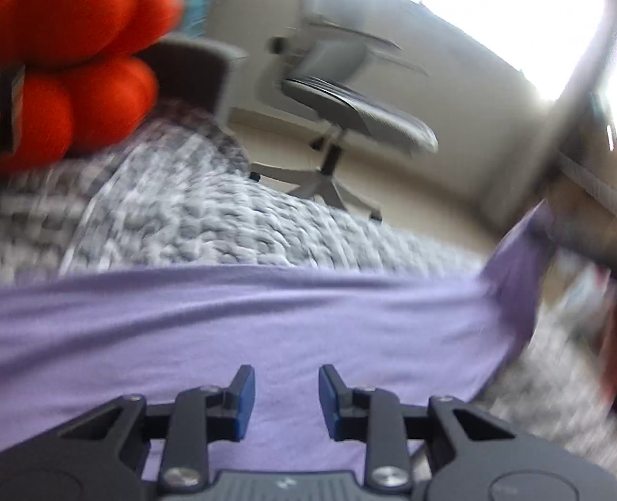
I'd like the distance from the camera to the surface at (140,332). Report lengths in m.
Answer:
About 0.175 meters from the camera.
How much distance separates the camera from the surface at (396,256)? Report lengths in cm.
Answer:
I'd say 38.0 centimeters.
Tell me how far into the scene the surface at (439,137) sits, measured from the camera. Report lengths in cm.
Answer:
Estimated at 207.9 centimeters.
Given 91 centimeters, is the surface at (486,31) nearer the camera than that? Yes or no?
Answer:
no
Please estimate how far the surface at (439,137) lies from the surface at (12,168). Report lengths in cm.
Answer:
Around 224.0 centimeters, point to point.
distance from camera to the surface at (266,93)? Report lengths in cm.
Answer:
Roughly 96.5 centimeters from the viewpoint.
